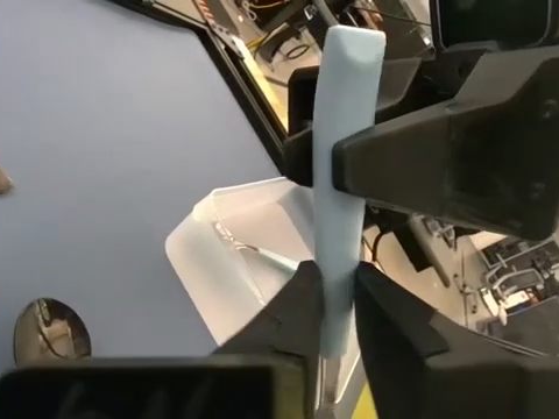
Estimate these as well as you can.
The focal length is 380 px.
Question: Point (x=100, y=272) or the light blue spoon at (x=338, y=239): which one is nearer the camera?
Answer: the light blue spoon at (x=338, y=239)

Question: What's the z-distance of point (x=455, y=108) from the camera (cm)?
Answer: about 10.0 cm

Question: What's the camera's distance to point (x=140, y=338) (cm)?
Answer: about 25.6 cm

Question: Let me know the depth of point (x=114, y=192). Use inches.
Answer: about 12.0 in

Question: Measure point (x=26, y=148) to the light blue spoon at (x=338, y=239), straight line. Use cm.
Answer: about 25.5 cm

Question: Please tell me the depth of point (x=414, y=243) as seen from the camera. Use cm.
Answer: about 92.8 cm

